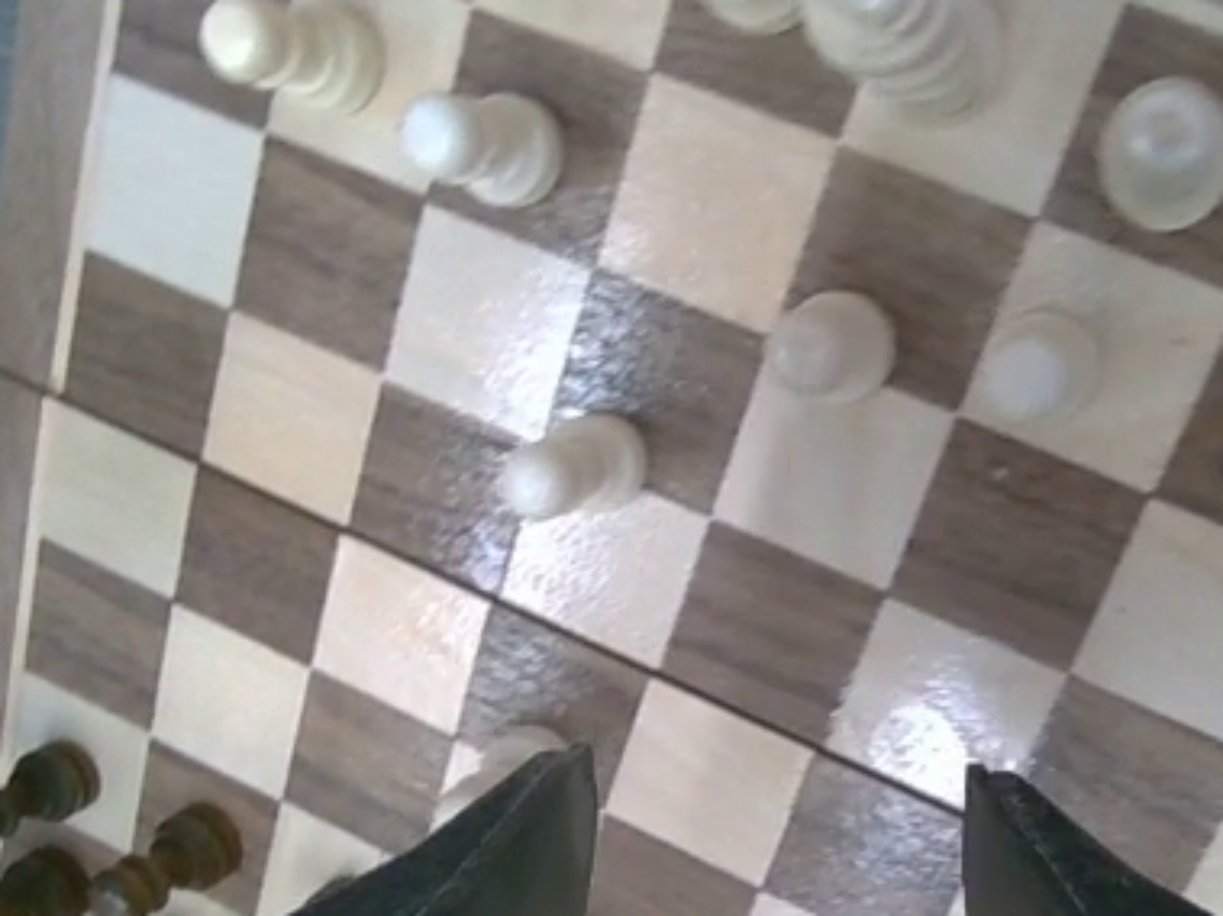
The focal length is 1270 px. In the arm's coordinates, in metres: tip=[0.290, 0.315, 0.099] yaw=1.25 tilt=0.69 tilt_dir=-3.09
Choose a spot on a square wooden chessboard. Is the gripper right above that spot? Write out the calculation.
Square wooden chessboard: pixel (285, 611)
Going straight down, the gripper lands at: (879, 673)
Error right in the image ~ -0.110 m
Error up in the image ~ 0.004 m
Image right, in the arm's axes = (cos(yaw), sin(yaw)) = (cos(1.25), sin(1.25)) = (0.315, 0.949)
Image up, in the arm's axes = (-sin(yaw), cos(yaw)) = (-0.949, 0.315)
Move = error right * image right + error up * image up = -0.110 * (0.315, 0.949) + 0.004 * (-0.949, 0.315) = (-0.038, -0.103) m
New position = tip + move = (0.290, 0.315) + (-0.038, -0.103) = (0.252, 0.212) m
Distance to move = sqrt((-0.038)**2 + (-0.103)**2) = 0.110 m
Lined up (within 0.02 m)? 0.110 >= 0.02, so no
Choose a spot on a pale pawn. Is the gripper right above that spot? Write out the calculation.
Pale pawn: pixel (492, 143)
Going straight down, the gripper lands at: (879, 673)
Error right in the image ~ -0.051 m
Error up in the image ~ 0.078 m
Image right, in the arm's axes = (cos(yaw), sin(yaw)) = (cos(1.25), sin(1.25)) = (0.315, 0.949)
Image up, in the arm's axes = (-sin(yaw), cos(yaw)) = (-0.949, 0.315)
Move = error right * image right + error up * image up = -0.051 * (0.315, 0.949) + 0.078 * (-0.949, 0.315) = (-0.090, -0.024) m
New position = tip + move = (0.290, 0.315) + (-0.090, -0.024) = (0.200, 0.291) m
Distance to move = sqrt((-0.090)**2 + (-0.024)**2) = 0.093 m
Lined up (within 0.02 m)? 0.093 >= 0.02, so no
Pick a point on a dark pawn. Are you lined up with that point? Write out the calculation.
Dark pawn: pixel (56, 778)
Going straight down, the gripper lands at: (879, 673)
Error right in the image ~ -0.162 m
Error up in the image ~ -0.033 m
Image right, in the arm's axes = (cos(yaw), sin(yaw)) = (cos(1.25), sin(1.25)) = (0.315, 0.949)
Image up, in the arm's axes = (-sin(yaw), cos(yaw)) = (-0.949, 0.315)
Move = error right * image right + error up * image up = -0.162 * (0.315, 0.949) + (-0.033) * (-0.949, 0.315) = (-0.020, -0.164) m
New position = tip + move = (0.290, 0.315) + (-0.020, -0.164) = (0.270, 0.151) m
Distance to move = sqrt((-0.020)**2 + (-0.164)**2) = 0.165 m
Lined up (within 0.02 m)? 0.165 >= 0.02, so no
